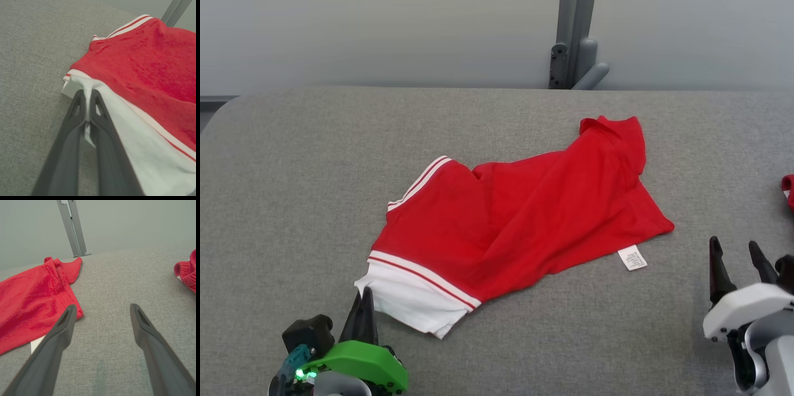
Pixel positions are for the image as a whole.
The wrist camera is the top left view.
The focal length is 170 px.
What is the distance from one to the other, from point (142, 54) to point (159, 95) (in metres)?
0.067

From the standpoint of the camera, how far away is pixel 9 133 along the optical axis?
0.131 m

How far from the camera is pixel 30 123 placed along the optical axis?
0.463 feet

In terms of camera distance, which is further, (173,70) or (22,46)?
(173,70)

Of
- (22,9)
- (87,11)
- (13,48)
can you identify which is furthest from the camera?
(87,11)

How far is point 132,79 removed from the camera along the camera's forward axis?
202mm

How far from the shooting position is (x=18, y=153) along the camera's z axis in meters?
0.127

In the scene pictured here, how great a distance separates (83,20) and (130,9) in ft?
1.624

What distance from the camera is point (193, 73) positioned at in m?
0.210

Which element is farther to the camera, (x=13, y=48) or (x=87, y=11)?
(x=87, y=11)

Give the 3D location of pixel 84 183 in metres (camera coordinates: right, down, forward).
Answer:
(-0.010, 0.066, 0.132)

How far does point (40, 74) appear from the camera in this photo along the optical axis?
17.2 centimetres

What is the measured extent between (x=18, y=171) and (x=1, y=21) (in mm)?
193

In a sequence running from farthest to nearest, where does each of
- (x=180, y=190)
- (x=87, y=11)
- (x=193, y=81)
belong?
1. (x=87, y=11)
2. (x=193, y=81)
3. (x=180, y=190)

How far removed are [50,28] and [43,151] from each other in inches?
6.77

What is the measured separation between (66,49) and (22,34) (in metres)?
0.059

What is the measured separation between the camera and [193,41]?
0.697 ft

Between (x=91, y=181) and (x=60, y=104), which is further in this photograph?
(x=60, y=104)

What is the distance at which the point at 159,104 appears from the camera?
0.172m

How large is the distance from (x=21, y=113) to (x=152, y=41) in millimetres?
181

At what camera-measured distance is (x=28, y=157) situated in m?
0.128

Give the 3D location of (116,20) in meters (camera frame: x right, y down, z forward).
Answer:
(0.034, -0.147, 0.310)

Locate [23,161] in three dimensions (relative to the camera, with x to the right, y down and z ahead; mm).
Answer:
(-57, 49, 125)
